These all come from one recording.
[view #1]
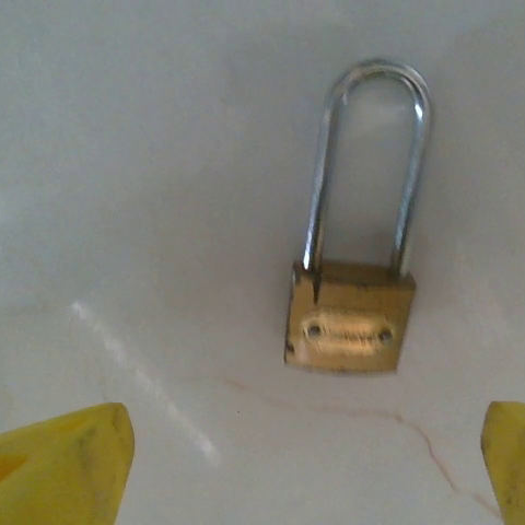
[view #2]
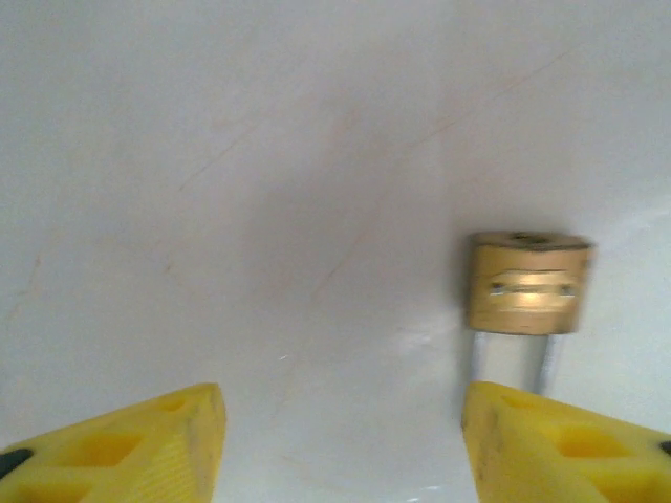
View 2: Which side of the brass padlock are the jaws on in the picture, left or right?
left
